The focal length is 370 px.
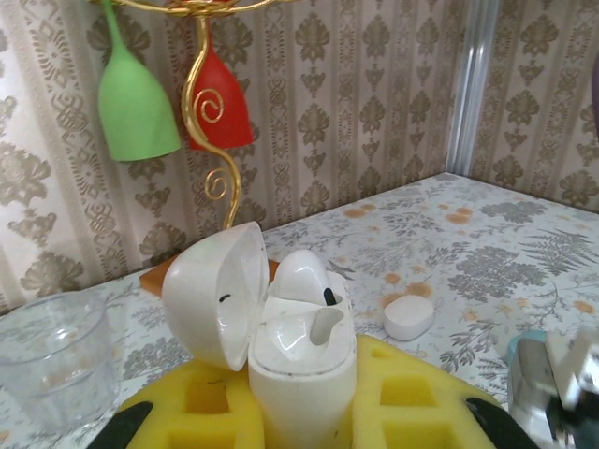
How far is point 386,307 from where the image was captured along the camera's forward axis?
1.295ft

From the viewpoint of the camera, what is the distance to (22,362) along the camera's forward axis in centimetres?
24.9

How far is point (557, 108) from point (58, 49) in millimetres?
826

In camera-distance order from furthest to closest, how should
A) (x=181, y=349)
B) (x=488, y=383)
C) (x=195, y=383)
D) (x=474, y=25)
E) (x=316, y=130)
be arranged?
(x=474, y=25), (x=316, y=130), (x=181, y=349), (x=488, y=383), (x=195, y=383)

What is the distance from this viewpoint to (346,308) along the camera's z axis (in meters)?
0.08

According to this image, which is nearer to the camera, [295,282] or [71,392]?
[295,282]

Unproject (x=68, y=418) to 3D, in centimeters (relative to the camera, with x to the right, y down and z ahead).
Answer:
(-18.9, 15.6, 29.2)

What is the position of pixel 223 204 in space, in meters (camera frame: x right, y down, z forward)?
(-0.126, -0.033, 0.576)

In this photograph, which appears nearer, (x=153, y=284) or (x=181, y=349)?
(x=181, y=349)

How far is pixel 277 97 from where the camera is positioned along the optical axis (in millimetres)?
569

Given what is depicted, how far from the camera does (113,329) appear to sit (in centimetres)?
40.7

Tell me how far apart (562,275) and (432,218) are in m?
0.22

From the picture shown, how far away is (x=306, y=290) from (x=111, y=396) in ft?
1.05

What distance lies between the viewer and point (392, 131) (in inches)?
29.45

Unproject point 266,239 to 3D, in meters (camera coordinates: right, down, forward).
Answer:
(-0.059, 0.024, 0.591)

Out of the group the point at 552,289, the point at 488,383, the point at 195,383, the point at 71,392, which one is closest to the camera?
the point at 195,383

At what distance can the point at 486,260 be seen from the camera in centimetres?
52.0

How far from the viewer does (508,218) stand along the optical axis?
64.3 cm

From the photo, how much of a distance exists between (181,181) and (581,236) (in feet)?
2.06

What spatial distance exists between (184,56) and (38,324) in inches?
13.83

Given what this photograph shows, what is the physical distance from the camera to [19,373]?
0.827 ft

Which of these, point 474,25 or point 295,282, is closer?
point 295,282

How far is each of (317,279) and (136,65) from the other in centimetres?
40.6
